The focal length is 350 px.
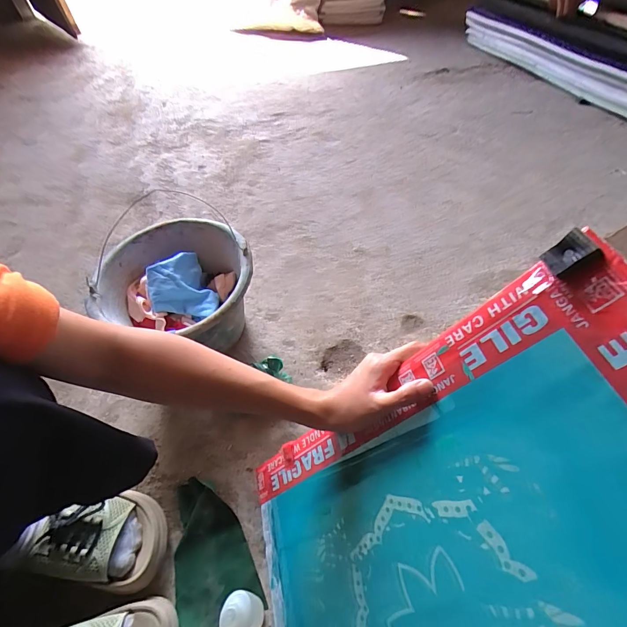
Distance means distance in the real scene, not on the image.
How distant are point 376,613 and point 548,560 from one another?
0.16m

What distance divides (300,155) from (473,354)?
85.9 cm

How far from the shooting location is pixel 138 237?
1.944 ft

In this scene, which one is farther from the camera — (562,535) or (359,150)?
(359,150)

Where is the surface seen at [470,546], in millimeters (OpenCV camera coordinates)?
(112, 165, 246)

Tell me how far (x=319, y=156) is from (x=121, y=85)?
3.260 feet

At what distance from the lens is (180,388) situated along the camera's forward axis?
32.5cm

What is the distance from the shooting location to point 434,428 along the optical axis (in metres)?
0.28

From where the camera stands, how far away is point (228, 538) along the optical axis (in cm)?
45.3

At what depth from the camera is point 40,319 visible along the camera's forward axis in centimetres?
24.3

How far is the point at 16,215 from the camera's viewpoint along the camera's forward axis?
2.914 ft

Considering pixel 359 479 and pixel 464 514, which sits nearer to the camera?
pixel 464 514

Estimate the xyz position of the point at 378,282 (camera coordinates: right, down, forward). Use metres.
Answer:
(0.132, -0.064, 0.708)

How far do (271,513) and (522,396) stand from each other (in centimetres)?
33.5

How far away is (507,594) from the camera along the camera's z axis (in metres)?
0.22

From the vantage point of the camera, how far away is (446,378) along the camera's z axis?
0.28 m

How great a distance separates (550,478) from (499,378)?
6.7 centimetres

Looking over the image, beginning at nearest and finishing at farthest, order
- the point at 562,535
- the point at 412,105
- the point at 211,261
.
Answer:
1. the point at 562,535
2. the point at 211,261
3. the point at 412,105

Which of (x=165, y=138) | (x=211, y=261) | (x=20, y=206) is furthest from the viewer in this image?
(x=165, y=138)

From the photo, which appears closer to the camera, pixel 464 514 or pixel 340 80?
pixel 464 514

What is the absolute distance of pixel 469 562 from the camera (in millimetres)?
245

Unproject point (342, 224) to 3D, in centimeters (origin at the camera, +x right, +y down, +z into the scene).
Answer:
(6.9, -20.8, 81.3)

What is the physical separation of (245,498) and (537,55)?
167.0cm
